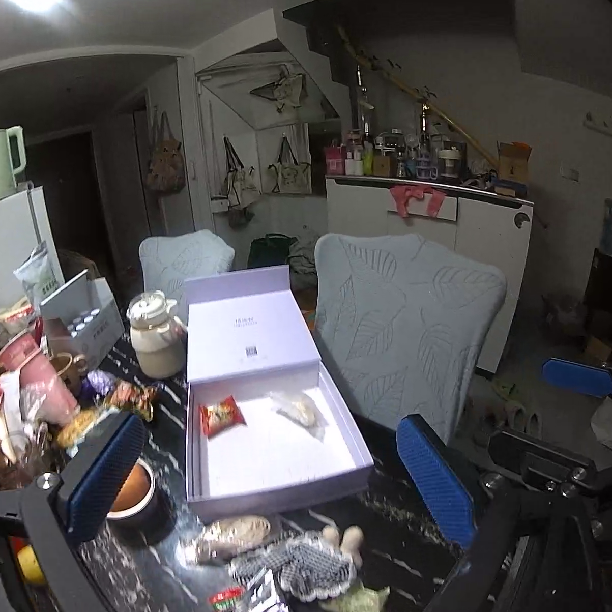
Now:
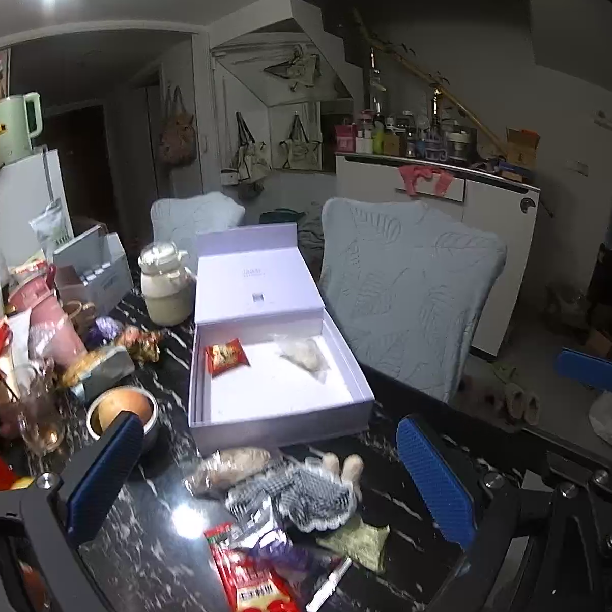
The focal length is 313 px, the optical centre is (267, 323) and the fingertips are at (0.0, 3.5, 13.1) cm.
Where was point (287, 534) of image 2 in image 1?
[289, 607]
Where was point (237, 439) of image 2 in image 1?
[237, 508]
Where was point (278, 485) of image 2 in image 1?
[278, 561]
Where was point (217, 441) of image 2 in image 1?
[217, 511]
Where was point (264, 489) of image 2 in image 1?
[265, 565]
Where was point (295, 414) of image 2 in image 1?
[294, 485]
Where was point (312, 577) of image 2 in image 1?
out of view
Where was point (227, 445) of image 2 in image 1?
[227, 513]
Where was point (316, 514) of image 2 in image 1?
[317, 585]
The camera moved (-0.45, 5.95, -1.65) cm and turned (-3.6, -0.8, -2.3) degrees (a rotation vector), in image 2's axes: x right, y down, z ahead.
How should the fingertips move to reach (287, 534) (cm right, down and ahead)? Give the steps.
Match in image 1: (289, 607)
Lens distortion: too large to triangulate
Estimated depth ≈ 25.7 cm
Right of the camera ≈ 2.0 cm
Down from the camera ≈ 20.8 cm
Offset = (right, down, depth) − fingertips = (2.0, 20.8, 25.7) − (0.0, 3.5, 13.1) = (2.0, 17.3, 12.6) cm
If I closed now, would that point be between the fingertips? no
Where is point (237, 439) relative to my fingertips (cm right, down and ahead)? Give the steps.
Match in image 1: (237, 508)
Lens distortion: too large to triangulate
Estimated depth ≈ 35.1 cm
Right of the camera ≈ -3.5 cm
Down from the camera ≈ 13.6 cm
Offset = (right, down, depth) − fingertips = (-3.5, 13.6, 35.1) − (0.0, 3.5, 13.1) = (-3.5, 10.1, 22.0) cm
If I closed now, would that point be between the fingertips? no
